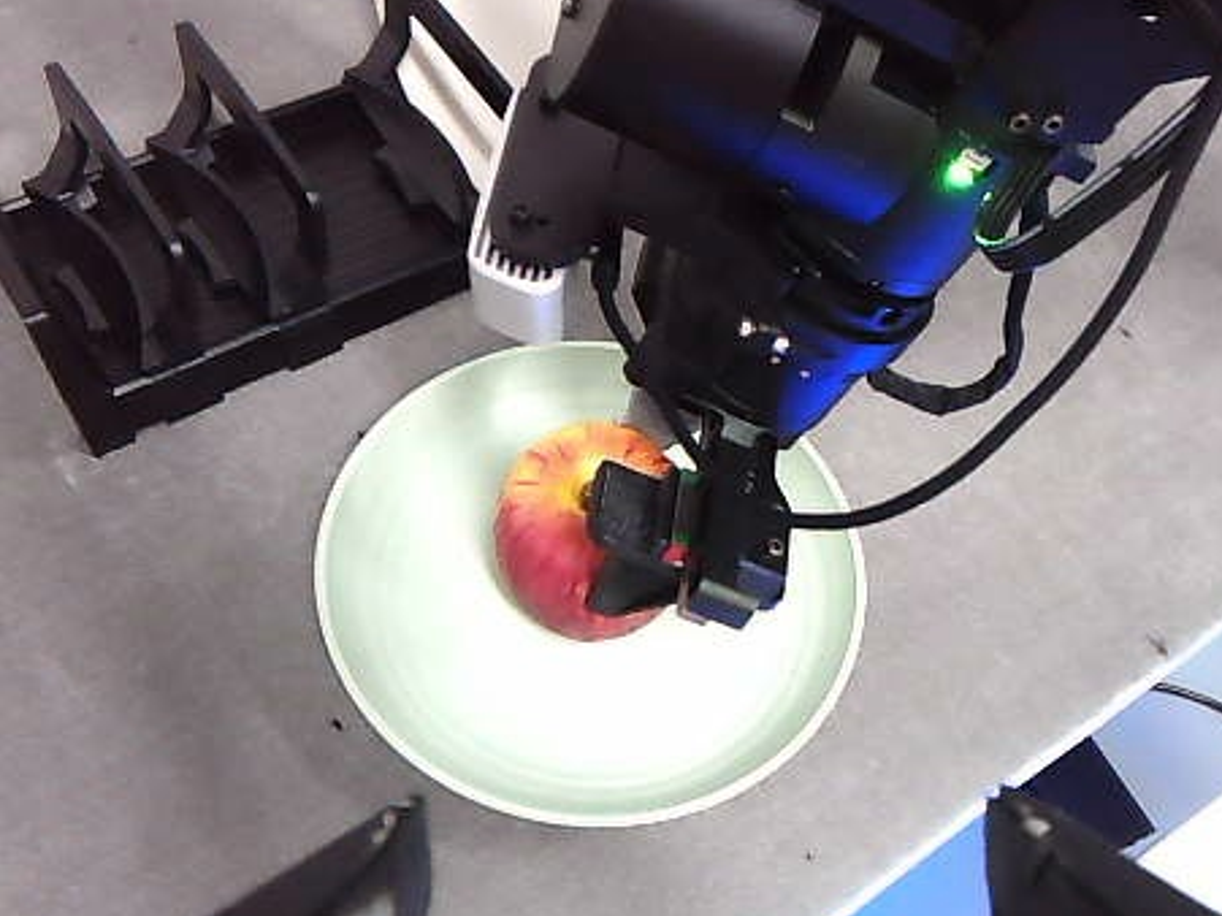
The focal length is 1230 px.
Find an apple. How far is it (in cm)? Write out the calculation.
Location: (548, 556)
Edges: (569, 636), (589, 420)
Apparent size = √((589 − 569)² + (636 − 420)²) = 217 px
True size ≈ 7.5 cm
Distance from the camera = focal length × true size ÷ apparent size = 1230 × 7.5 ÷ 217 = 42.5 cm
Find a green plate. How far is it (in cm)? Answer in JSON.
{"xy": [651, 724], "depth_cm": 44.1}
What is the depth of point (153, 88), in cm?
55.1
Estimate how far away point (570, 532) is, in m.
0.40
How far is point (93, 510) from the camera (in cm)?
45.5
